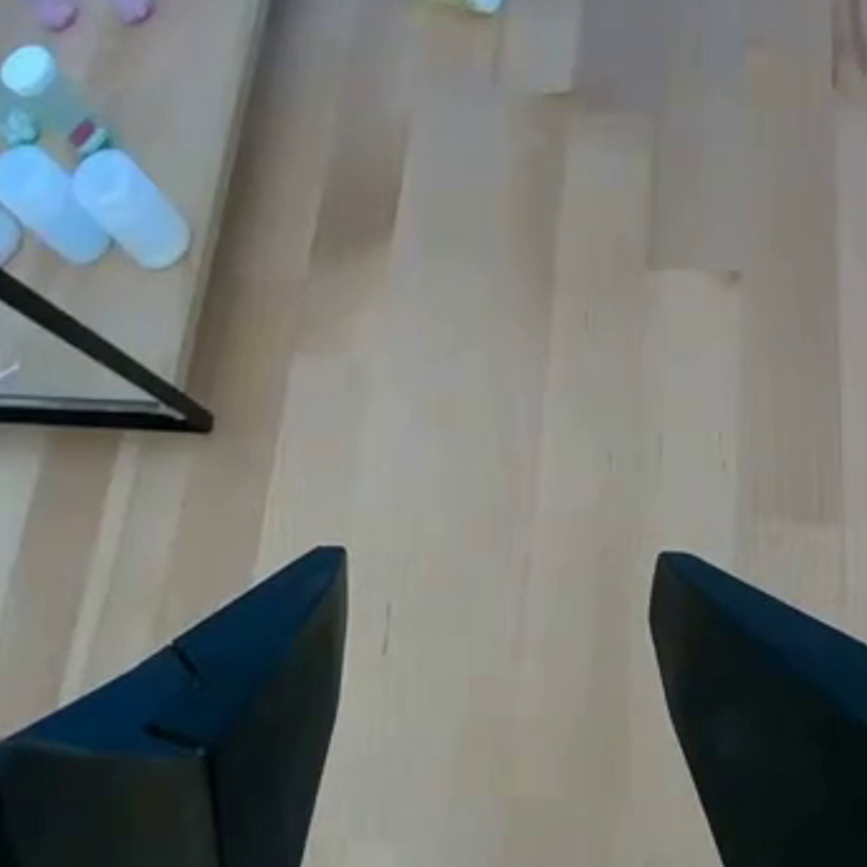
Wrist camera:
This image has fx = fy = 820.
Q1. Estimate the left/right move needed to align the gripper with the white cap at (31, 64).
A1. left 21.6 cm

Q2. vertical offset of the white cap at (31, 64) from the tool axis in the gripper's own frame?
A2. up 9.9 cm

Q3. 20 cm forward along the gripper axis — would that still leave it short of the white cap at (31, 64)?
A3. yes

